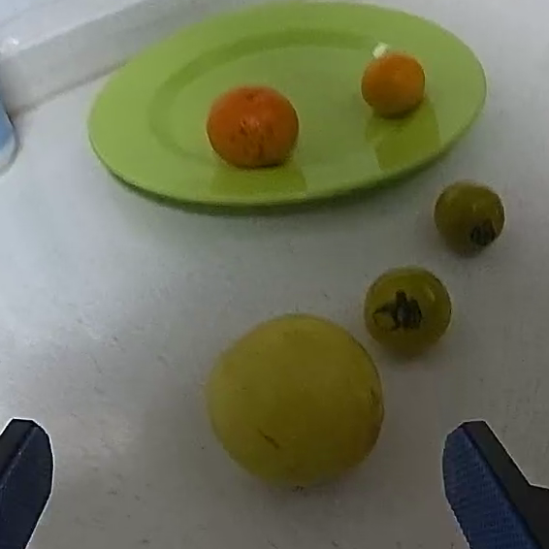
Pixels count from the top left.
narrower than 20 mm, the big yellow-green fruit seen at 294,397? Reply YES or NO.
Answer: NO
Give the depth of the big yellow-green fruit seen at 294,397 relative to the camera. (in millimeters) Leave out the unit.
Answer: 150
